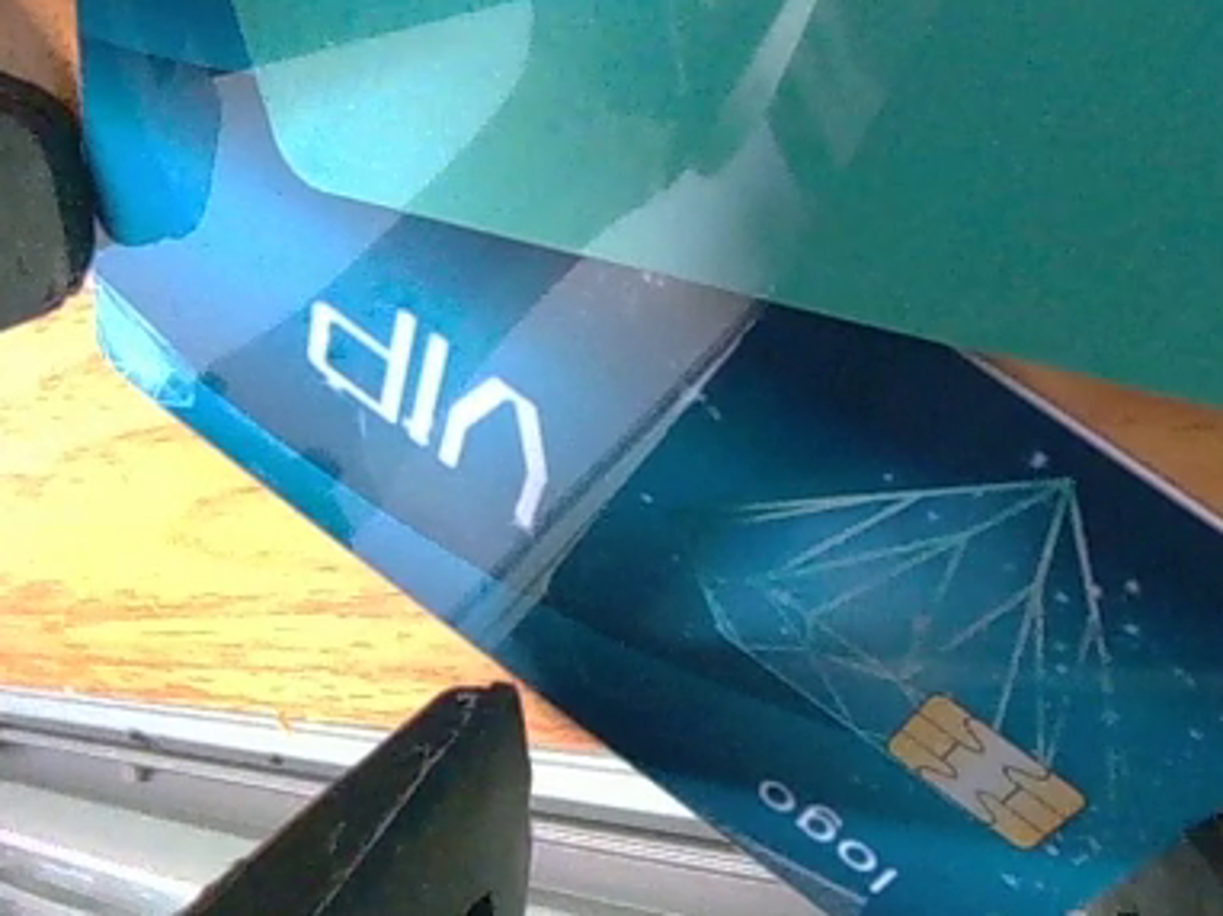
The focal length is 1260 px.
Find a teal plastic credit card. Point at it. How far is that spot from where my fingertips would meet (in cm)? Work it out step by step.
Where the fingertips would meet: at (805, 757), depth ~ 9.5 cm
Teal plastic credit card: at (888, 616), depth ~ 7.5 cm
Forward = object depth - fingertip depth = 7.5 - 9.5 = -2.0 cm
Right of the fingertips ~ 0.5 cm
Down from the fingertips ~ -1.6 cm
Total distance = sqrt(forward**2 + right**2 + down**2) = sqrt((-2.0)**2 + 0.5**2 + (-1.6)**2) = 2.6 cm
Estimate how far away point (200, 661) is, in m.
0.133
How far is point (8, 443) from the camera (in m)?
0.128
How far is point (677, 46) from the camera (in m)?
0.060
